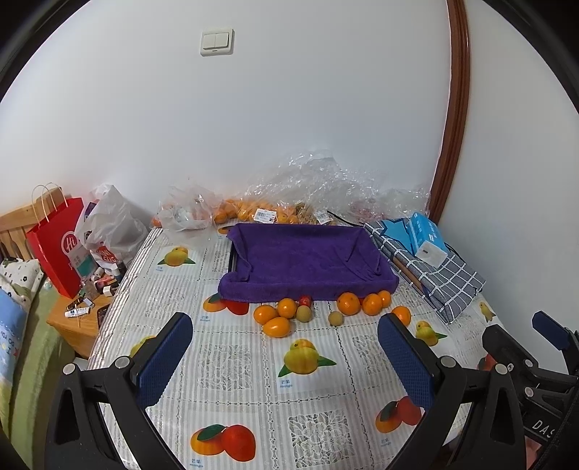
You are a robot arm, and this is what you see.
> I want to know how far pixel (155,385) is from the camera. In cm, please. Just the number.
6.4
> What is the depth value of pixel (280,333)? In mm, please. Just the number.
324
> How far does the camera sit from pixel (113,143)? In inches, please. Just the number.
19.3
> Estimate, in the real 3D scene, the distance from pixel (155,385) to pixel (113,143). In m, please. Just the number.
0.768
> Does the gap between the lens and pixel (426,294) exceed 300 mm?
yes
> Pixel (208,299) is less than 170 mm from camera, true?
no
